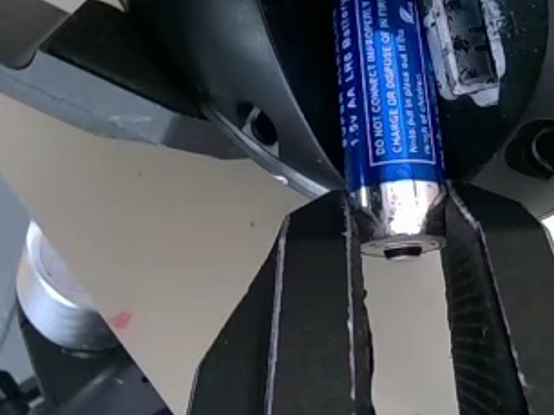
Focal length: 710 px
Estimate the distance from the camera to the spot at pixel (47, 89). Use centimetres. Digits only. 11.3
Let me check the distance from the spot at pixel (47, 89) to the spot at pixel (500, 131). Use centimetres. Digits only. 6.9
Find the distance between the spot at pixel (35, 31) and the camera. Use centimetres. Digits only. 11.8
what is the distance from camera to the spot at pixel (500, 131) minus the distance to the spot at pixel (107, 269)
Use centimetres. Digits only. -8.2
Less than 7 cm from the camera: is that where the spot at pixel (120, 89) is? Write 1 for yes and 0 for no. 0
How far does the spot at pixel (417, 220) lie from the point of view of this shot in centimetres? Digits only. 9.5
